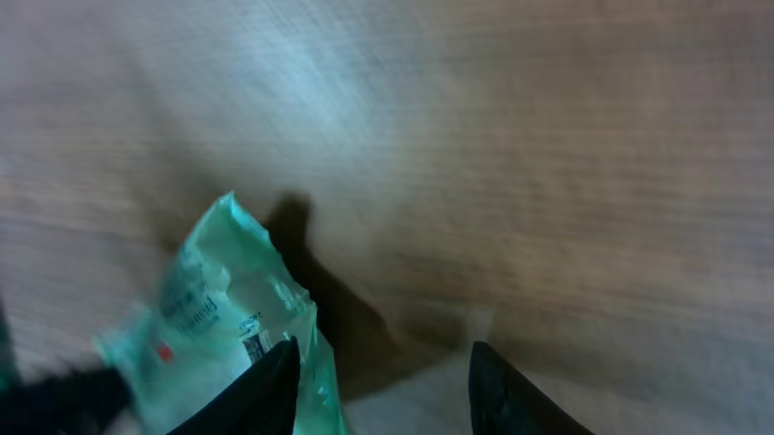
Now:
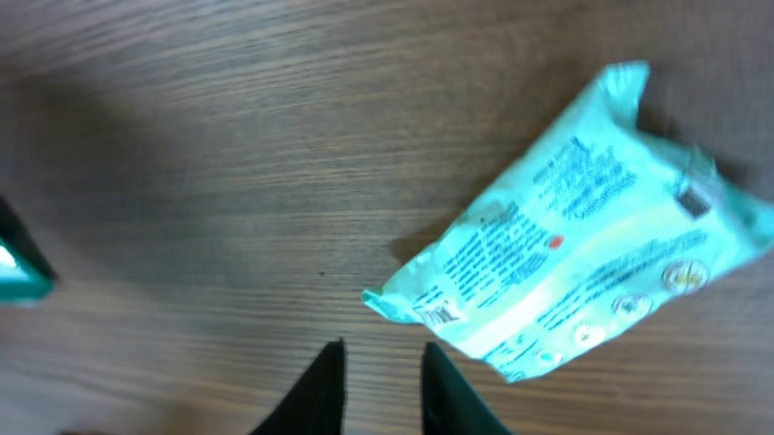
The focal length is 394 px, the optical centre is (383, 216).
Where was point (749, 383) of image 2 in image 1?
out of view
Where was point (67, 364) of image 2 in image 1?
out of view
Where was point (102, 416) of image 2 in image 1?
out of view
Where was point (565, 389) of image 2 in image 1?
out of view
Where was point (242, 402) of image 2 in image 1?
out of view
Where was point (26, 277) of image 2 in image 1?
out of view
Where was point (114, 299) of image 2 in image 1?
out of view
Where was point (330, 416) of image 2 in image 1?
on the gripper
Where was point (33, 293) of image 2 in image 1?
out of view
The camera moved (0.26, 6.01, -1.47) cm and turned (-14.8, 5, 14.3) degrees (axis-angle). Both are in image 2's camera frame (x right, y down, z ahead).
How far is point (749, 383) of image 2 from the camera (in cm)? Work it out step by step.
In image 1: out of view, so can't triangulate
Estimated depth ≈ 16.9 cm
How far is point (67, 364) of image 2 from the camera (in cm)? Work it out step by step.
In image 1: out of view, so can't triangulate
Estimated depth ≈ 32.9 cm
